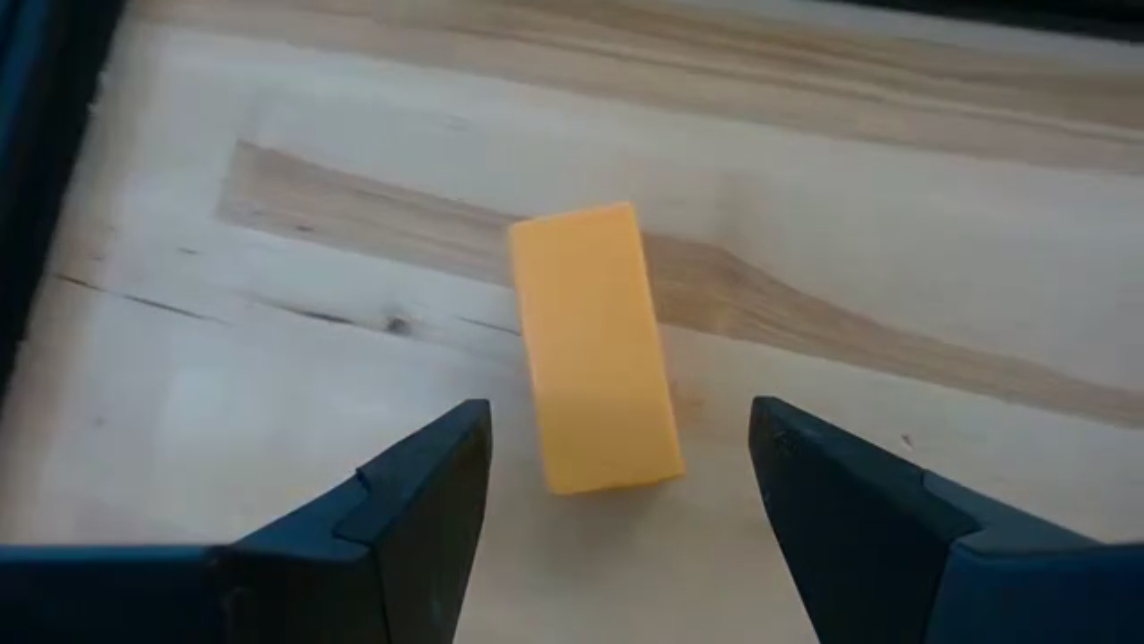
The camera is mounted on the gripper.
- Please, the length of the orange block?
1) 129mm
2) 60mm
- 2
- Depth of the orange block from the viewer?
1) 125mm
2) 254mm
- 1
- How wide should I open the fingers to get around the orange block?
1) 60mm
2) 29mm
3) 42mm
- 2
